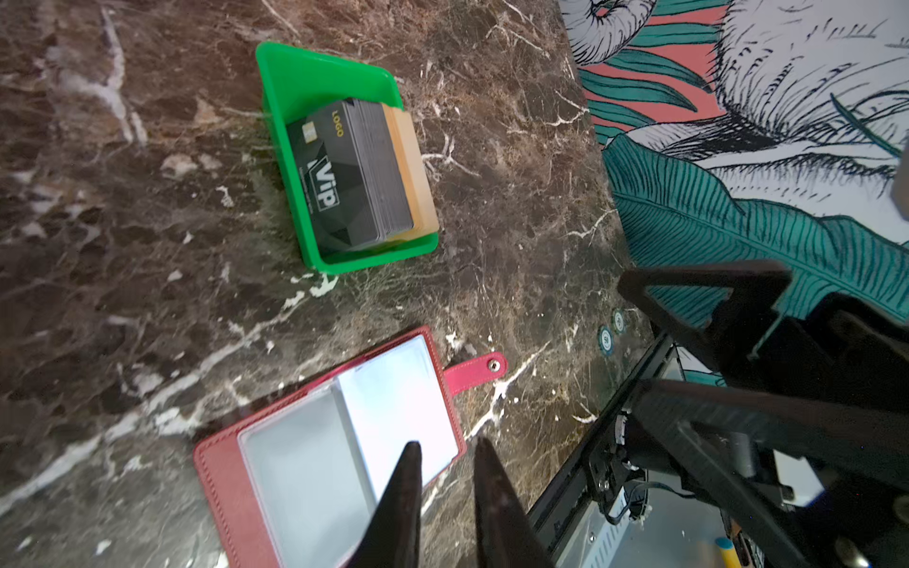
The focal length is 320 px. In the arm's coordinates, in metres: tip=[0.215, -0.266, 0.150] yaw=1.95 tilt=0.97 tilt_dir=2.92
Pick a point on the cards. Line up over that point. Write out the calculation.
Cards: pixel (354, 172)
Where the gripper would land: (303, 416)
Offset right in the picture ≈ 0.004 m
Offset up in the picture ≈ 0.136 m
Picture right, in the arm's axes = (cos(yaw), sin(yaw)) = (cos(1.95), sin(1.95)) = (-0.370, 0.929)
Picture up, in the arm's axes = (-sin(yaw), cos(yaw)) = (-0.929, -0.370)
Move = offset right × picture right + offset up × picture up = 0.004 × (-0.370, 0.929) + 0.136 × (-0.929, -0.370) = (-0.128, -0.047) m
Goal = tip + move = (0.215, -0.266) + (-0.128, -0.047) = (0.087, -0.313) m
Distance to move = √((-0.128)² + (-0.047)²) = 0.136 m
Lined up to begin with (within 0.02 m)? 0.136 ≥ 0.02, so no
